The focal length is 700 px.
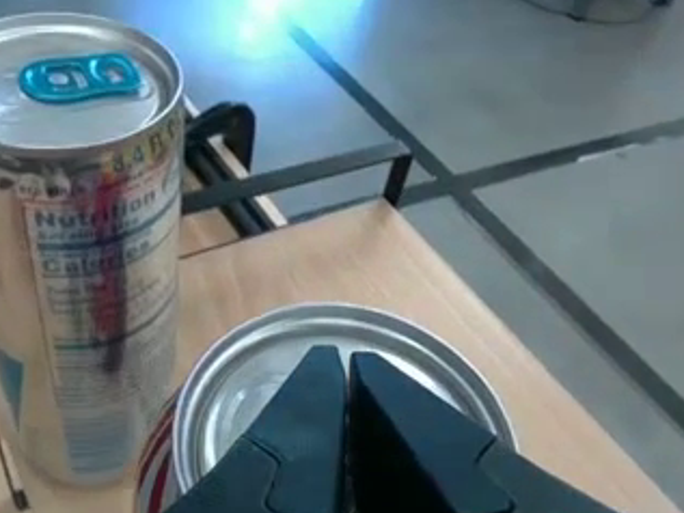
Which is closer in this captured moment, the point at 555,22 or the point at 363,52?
the point at 363,52

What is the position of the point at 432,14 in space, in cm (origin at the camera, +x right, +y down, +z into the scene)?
(36.1, -98.4, 288.0)

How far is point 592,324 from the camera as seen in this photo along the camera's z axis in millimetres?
1749

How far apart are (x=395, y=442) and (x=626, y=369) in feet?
5.666

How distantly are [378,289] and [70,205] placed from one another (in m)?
0.183

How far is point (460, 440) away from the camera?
0.075m

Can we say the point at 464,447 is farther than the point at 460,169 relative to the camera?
No

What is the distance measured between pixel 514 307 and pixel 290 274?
1.513 meters

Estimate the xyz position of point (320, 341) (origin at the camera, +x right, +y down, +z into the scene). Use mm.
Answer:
(-4, 15, 126)

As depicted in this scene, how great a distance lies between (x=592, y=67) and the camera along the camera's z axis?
2.739 meters

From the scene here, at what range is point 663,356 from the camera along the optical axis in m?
1.708

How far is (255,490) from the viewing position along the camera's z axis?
0.207ft

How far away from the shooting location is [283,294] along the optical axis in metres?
0.294

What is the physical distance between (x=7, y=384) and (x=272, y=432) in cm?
14.2

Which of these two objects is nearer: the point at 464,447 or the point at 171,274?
the point at 464,447

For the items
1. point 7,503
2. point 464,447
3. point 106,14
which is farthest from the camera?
point 106,14

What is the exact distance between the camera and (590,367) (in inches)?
64.69

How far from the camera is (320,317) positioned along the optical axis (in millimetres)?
127

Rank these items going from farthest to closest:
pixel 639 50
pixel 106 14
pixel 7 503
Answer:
pixel 639 50 → pixel 106 14 → pixel 7 503

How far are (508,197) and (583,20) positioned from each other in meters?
1.406

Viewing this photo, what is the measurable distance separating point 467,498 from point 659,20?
3.557m

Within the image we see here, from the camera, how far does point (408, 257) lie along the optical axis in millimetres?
324

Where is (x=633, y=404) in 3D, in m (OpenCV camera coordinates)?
(0.643, 0.328, 1.590)
